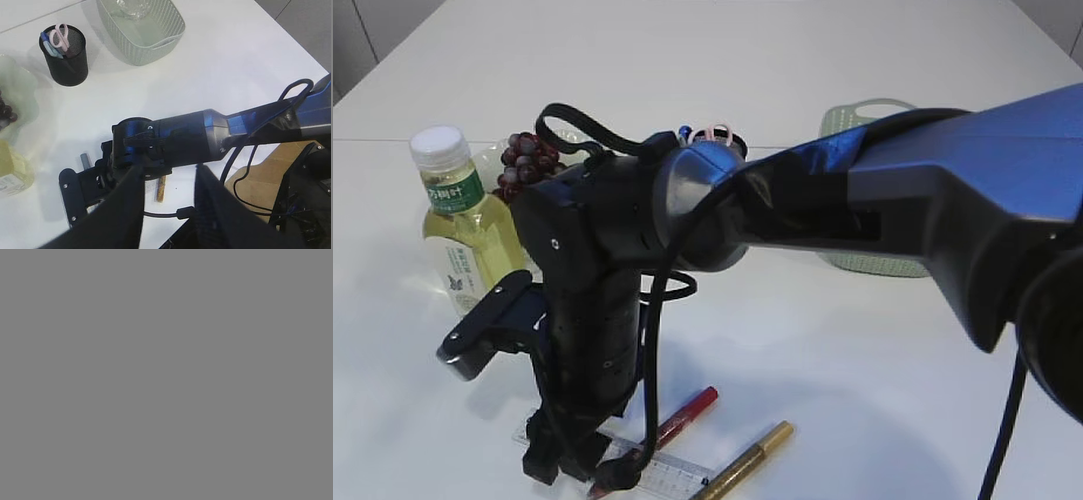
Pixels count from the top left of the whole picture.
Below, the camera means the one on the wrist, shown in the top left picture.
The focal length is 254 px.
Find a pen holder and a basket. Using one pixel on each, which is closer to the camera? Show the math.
Pen holder: pixel (64, 57), depth ≈ 51.0 cm
Basket: pixel (142, 31), depth ≈ 67.2 cm
Comparison: 51.0 < 67.2
Answer: pen holder
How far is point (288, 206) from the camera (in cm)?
55.7
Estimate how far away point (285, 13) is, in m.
1.29
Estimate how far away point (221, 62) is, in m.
0.69
